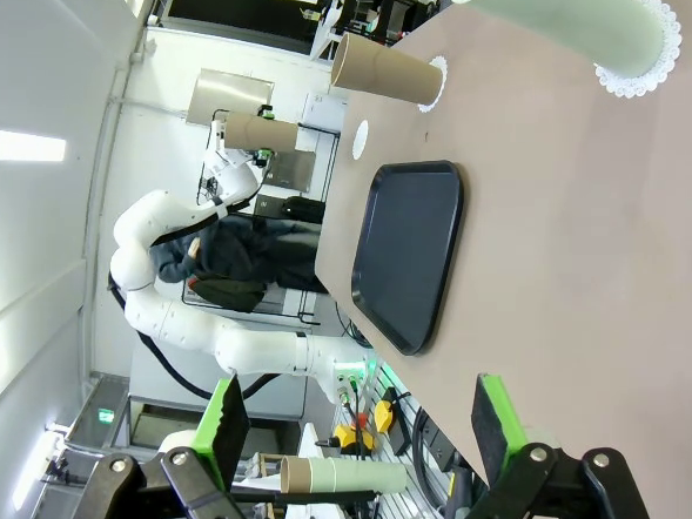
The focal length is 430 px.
Please tell me the depth of the tray at (408,255) as seen from the camera.
(A) 63.2 cm
(B) 30.9 cm
(C) 129.4 cm
(D) 264.9 cm
(A) 63.2 cm
Can you tell how far point (417,167) is from the camera?
(A) 126.4 cm
(B) 257.1 cm
(C) 62.1 cm
(D) 30.5 cm
(C) 62.1 cm
If I'm looking through this camera, how far away is point (109,493)?
(A) 8.3 cm
(B) 16.9 cm
(C) 34.2 cm
(A) 8.3 cm
point (4,142) vs point (375,439), which is further away
(A) point (4,142)
(B) point (375,439)
(A) point (4,142)
Is point (649,298) nearer to the camera than point (149,45), or the other way round?
(A) point (149,45)
(B) point (649,298)
(B) point (649,298)
Distance, point (417,167) to the tray at (408,255)?
(A) 13.3 cm
(B) 6.7 cm
(A) 13.3 cm
